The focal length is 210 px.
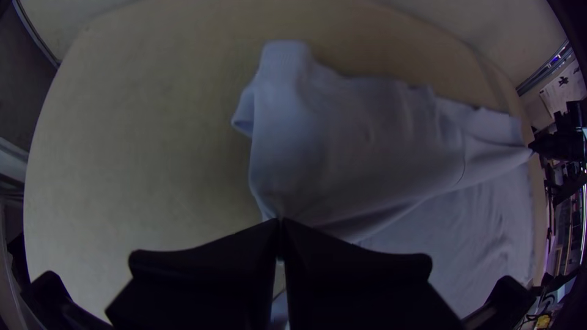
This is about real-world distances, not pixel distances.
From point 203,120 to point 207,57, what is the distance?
2.63 inches

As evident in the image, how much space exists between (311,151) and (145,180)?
0.12 meters

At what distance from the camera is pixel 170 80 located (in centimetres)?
15.6

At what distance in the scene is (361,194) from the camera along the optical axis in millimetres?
145

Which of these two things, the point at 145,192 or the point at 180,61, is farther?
the point at 180,61

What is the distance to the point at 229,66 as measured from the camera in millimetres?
166

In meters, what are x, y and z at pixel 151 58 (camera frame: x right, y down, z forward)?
(-0.129, -0.109, 0.161)

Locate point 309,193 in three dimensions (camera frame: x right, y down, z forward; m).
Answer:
(0.020, 0.017, 0.140)

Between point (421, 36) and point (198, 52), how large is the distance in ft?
1.18

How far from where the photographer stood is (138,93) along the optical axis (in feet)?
0.49

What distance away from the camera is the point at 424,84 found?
0.21 metres

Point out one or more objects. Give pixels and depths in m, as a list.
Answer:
- shirt [367,140]: 0.154 m

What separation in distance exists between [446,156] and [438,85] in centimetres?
13.4

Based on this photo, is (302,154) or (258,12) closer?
(302,154)

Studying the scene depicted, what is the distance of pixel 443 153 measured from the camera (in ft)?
0.52

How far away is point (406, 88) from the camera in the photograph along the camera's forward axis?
178 millimetres

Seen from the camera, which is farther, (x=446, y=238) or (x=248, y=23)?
(x=248, y=23)

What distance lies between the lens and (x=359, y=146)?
15.1 centimetres
